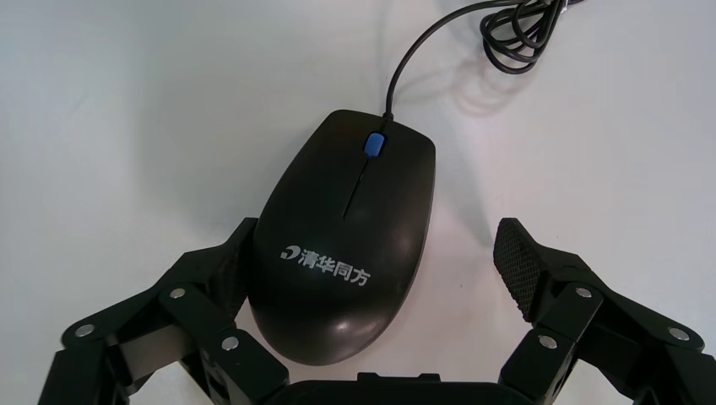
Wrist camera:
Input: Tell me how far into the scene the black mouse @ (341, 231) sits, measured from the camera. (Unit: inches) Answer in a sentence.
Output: Along the camera's viewing axis, the black mouse @ (341, 231) is 4.7in out.
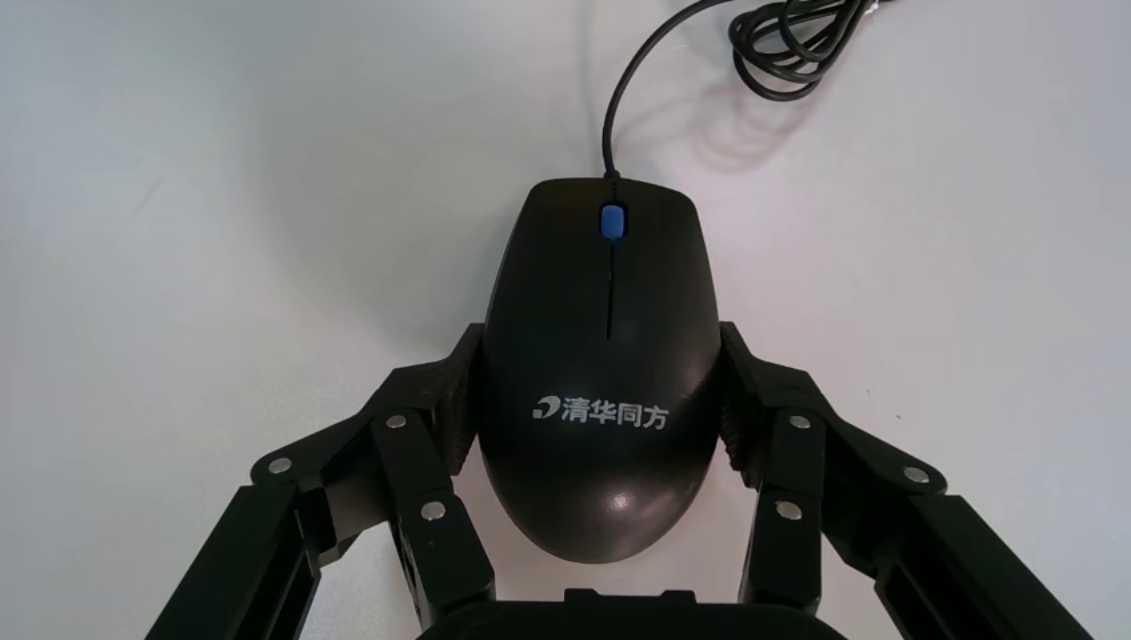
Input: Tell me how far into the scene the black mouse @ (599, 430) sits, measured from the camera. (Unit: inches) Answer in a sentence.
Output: Along the camera's viewing axis, the black mouse @ (599, 430) is 4.8in out.
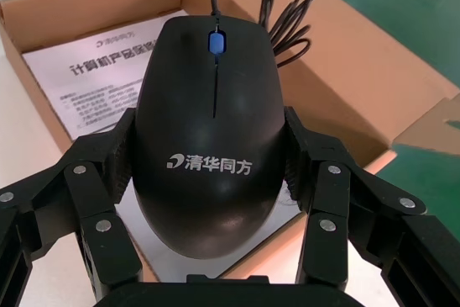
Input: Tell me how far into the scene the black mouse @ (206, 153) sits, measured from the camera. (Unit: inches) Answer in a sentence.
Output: Along the camera's viewing axis, the black mouse @ (206, 153) is 4.8in out.
